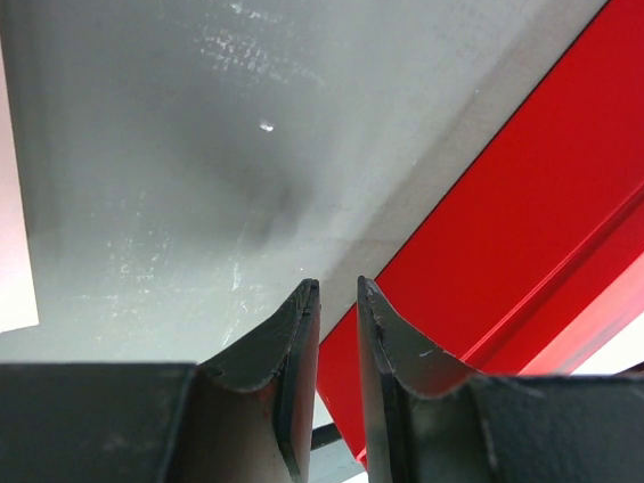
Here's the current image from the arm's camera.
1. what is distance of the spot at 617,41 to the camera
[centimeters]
The estimated depth of the spot at 617,41 from the camera is 15.1cm.
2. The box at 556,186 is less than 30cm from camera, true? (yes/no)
Yes
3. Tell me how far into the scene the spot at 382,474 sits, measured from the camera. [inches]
Seen from the camera, the spot at 382,474 lies at a depth of 2.7in.
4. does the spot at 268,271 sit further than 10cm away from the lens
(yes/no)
Yes
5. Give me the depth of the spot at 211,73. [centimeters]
Seen from the camera, the spot at 211,73 lies at a depth of 10.3cm.
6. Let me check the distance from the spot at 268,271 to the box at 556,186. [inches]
The actual distance between the spot at 268,271 and the box at 556,186 is close to 4.4in.
